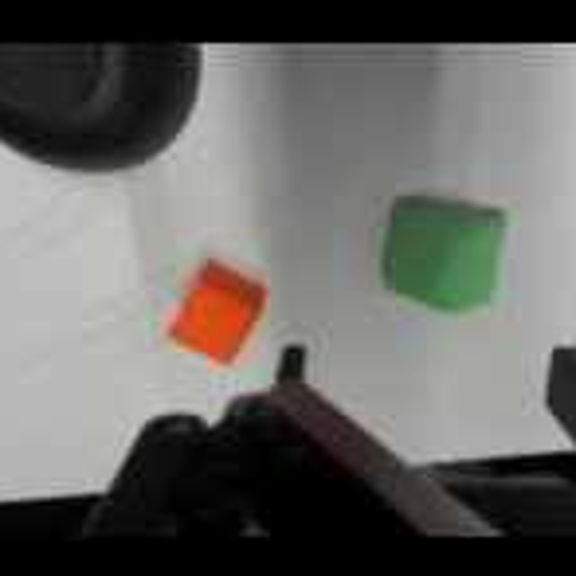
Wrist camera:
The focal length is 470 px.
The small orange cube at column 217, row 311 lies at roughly 14.8 inches from the camera.
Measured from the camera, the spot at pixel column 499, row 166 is 14.9 inches away.
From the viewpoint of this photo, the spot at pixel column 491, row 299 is 16.4 inches away.
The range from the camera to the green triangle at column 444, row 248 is 14.2 inches.
